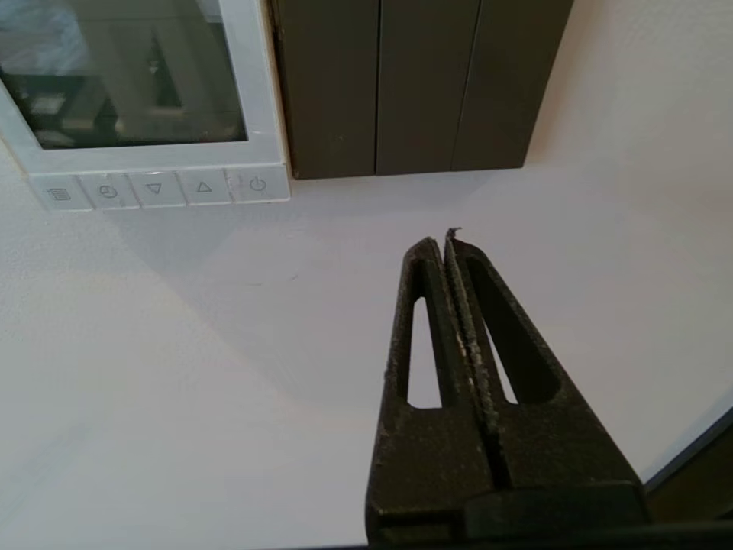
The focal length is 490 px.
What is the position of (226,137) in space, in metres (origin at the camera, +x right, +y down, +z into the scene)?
(-0.046, -0.045, 0.162)

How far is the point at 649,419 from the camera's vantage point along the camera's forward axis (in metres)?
0.397

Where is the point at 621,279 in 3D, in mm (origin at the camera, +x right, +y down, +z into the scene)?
(141, 2, 269)

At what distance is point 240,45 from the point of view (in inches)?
5.51

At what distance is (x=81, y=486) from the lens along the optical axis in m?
0.395

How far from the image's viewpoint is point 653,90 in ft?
0.616

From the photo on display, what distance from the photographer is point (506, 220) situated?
225 mm

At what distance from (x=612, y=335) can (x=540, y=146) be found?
0.168m

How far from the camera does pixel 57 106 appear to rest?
150mm

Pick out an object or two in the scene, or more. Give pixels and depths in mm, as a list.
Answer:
- panel (261, 92): 150 mm
- buttons (156, 189): 176 mm

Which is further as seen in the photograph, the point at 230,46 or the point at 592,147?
the point at 592,147

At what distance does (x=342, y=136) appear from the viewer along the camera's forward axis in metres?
0.173

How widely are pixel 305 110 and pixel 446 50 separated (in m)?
0.049

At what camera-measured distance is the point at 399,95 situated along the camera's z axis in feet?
0.533

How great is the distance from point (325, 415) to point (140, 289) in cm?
16.5

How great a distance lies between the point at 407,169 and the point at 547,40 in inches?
2.46

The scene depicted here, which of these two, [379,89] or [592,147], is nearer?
[379,89]

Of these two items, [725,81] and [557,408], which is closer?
[557,408]
